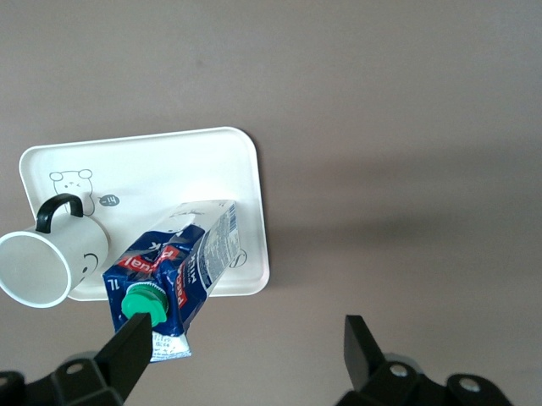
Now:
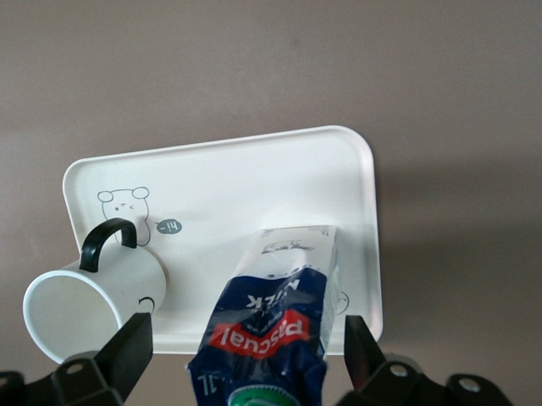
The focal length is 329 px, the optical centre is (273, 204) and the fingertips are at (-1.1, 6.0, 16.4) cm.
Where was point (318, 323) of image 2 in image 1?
[186, 254]
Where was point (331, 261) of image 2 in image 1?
[220, 223]
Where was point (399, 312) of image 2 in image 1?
[282, 264]
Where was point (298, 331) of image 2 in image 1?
[168, 255]
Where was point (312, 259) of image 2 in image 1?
[199, 220]
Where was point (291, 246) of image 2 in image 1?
[189, 212]
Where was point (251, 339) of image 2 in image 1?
[146, 264]
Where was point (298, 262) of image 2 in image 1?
[188, 222]
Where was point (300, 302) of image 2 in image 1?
[177, 242]
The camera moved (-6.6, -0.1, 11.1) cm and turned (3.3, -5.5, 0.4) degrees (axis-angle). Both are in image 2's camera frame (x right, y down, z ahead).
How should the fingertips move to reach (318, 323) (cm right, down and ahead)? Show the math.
Match in image 1: (186, 254)
Lens distortion: small
With the camera's turn undone = (186, 254) rotated by (-3.3, 5.5, -0.4) degrees = (219, 273)
Parallax in x = 219 - 318 = -99 px
Pixels from centre = 219 - 273 = -54 px
Depth = (focal length × move right - pixels from centre × move ahead) / parallax = (329 × (-6.6) - (-54) × 11.1) / (-99) = (-2171.4 - (-599.4)) / (-99) = -1572 / (-99) = 15.9 cm
Right of the camera = (x - centre x) × depth / focal length = (318 - 273) × 15.9 / 329 = 2.2 cm
Down from the camera = (y - centre y) × depth / focal length = (323 - 204) × 15.9 / 329 = 5.8 cm
From the fingertips = (right, down, depth) - fingertips = (2.2, 5.8, 15.9) - (-1.1, 6.0, 16.4) = (3.3, -0.2, -0.5) cm
Would the fingertips close on that exact spot? maybe
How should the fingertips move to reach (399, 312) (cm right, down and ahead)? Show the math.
Match in image 1: (282, 264)
Lens distortion: small
With the camera's turn undone = (282, 264) rotated by (-3.3, 5.5, -0.4) degrees = (315, 284)
Parallax in x = 315 - 399 = -84 px
Pixels from centre = 315 - 273 = 42 px
Depth = (focal length × move right - pixels from centre × move ahead) / parallax = (329 × (-6.6) - 42 × 11.1) / (-84) = (-2171.4 - 466.2) / (-84) = -2637.6 / (-84) = 31.4 cm
Right of the camera = (x - centre x) × depth / focal length = (399 - 273) × 31.4 / 329 = 12.0 cm
Down from the camera = (y - centre y) × depth / focal length = (312 - 204) × 31.4 / 329 = 10.3 cm
From the fingertips = (right, down, depth) - fingertips = (12.0, 10.3, 31.4) - (-1.1, 6.0, 16.4) = (13.1, 4.3, 15.0) cm
Would the fingertips close on that exact spot? no
